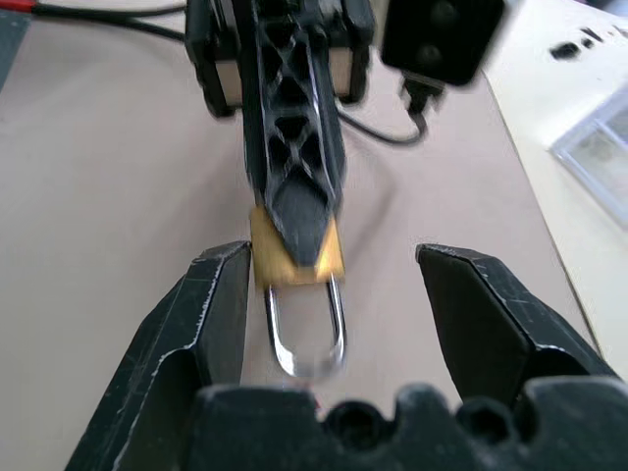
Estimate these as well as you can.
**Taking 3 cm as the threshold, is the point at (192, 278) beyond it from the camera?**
Yes

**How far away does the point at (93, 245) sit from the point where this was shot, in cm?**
The depth at the point at (93, 245) is 18.3 cm.

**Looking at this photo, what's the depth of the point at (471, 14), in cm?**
Measured from the camera, the point at (471, 14) is 13.1 cm away.

